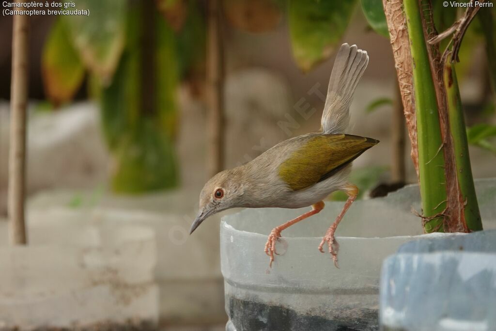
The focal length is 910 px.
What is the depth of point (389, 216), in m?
0.45
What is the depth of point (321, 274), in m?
0.38
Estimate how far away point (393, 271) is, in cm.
33.2
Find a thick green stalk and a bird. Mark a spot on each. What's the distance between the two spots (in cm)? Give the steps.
Thick green stalk: pixel (461, 149), depth ≈ 40.3 cm
Bird: pixel (301, 164), depth ≈ 41.3 cm
Difference in the image plane ≈ 7.1 cm
Depth difference = 41.3 − 40.3 = 1.0 cm
Distance = √(difference in the image plane² + depth difference²) = √(7.1² + 1.0²) = 7.2 cm
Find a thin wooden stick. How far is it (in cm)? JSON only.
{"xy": [18, 129], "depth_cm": 51.5}
